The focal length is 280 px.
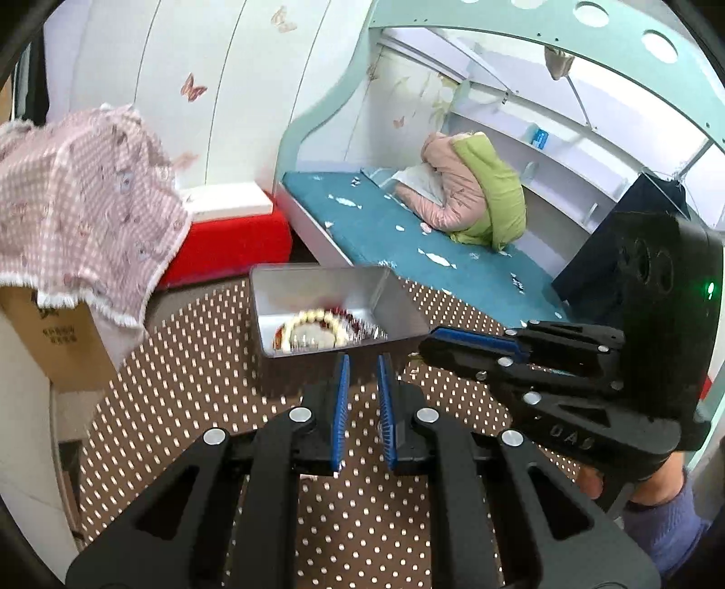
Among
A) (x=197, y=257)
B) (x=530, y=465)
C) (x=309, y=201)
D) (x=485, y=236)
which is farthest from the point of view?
(x=485, y=236)

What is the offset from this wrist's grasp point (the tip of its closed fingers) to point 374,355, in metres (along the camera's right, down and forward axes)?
(0.010, 0.017, 0.091)

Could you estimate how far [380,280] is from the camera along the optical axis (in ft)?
0.986

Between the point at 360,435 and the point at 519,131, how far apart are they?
6.156 feet

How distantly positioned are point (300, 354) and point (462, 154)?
1.355m

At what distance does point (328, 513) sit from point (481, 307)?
0.911 meters

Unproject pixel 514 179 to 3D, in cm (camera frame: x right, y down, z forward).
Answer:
(80.1, -58.9, 122.4)

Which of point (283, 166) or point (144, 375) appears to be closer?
point (144, 375)

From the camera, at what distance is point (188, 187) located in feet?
3.646

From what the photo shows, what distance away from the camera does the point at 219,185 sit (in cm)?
118.2

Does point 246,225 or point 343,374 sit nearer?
point 343,374

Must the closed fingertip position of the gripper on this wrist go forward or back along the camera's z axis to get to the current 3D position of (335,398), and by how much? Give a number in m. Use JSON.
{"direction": "back", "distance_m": 0.040}

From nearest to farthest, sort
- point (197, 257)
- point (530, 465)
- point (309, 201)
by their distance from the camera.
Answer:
point (530, 465) → point (197, 257) → point (309, 201)

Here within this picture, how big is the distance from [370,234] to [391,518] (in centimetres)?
101.5

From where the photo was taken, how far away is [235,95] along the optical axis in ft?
3.081

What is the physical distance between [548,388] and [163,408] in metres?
0.261

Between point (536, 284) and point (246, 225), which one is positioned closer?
point (246, 225)

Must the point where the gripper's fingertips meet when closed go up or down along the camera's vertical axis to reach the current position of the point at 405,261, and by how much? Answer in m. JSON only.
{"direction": "up", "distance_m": 0.147}

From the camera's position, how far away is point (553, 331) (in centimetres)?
14.5

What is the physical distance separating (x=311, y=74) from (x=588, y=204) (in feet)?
5.296

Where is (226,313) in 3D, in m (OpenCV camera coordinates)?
(-0.142, 0.023, 0.266)

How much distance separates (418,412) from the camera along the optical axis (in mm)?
80

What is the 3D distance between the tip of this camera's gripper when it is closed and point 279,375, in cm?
8.9

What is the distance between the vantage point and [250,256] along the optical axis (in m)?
1.213

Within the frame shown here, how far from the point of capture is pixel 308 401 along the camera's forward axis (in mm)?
90

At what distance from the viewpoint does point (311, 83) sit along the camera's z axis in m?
1.092

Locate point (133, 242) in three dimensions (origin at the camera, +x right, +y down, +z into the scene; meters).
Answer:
(-0.804, -0.172, 0.723)
